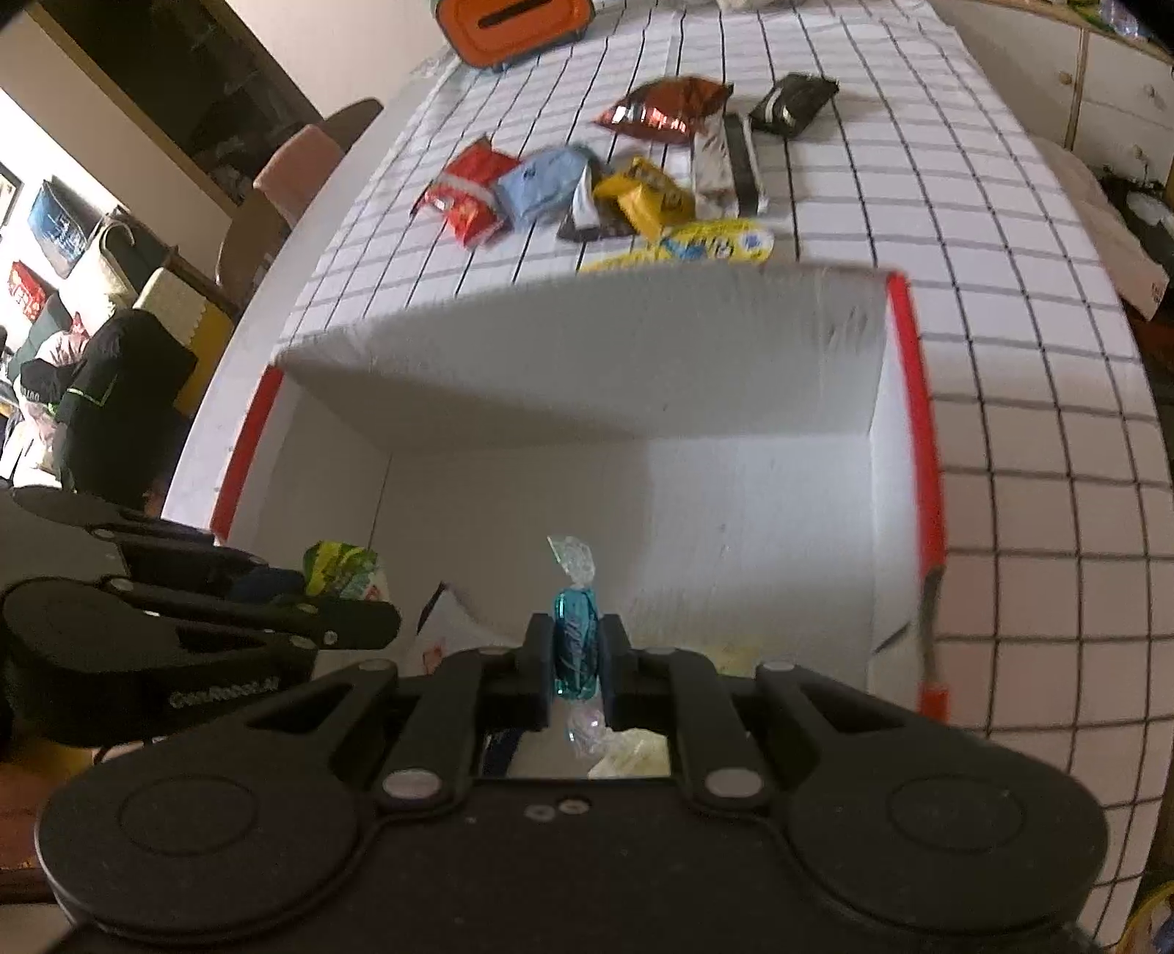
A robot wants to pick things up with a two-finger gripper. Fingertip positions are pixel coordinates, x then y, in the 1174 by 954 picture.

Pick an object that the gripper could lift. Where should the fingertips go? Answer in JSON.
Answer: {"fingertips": [[764, 131], [840, 101]]}

